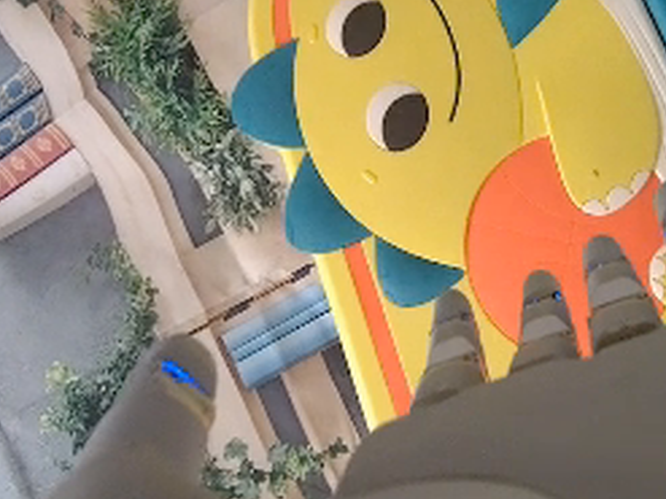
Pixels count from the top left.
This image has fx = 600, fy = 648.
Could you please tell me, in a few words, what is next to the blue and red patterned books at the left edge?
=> A light wooden shelf frame
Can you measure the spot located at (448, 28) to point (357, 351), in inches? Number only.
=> 7.7
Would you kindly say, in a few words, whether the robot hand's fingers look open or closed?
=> Open, with the fingers spread apart
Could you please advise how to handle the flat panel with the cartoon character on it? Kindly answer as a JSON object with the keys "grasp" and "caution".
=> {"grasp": "hold it by a free outer edge", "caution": "move slowly and avoid knocking the nearby plants and shelf"}
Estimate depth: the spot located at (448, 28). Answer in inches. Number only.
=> 14.4
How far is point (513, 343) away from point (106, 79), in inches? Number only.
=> 20.8
